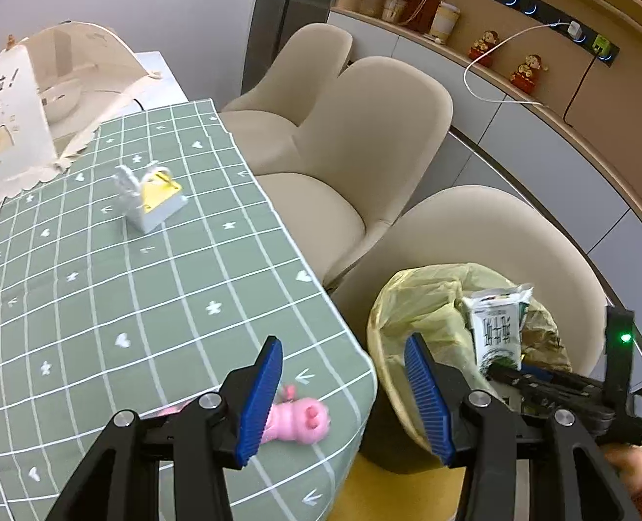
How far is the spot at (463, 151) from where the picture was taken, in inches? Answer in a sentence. Its depth is about 29.4in.
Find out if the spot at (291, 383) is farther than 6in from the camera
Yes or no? Yes
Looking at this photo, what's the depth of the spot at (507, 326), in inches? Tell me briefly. Looks like 10.5in.
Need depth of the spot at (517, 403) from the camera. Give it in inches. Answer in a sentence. It's 8.5in away.
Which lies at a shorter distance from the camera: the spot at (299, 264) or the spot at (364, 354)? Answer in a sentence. It looks like the spot at (364, 354) is nearer.
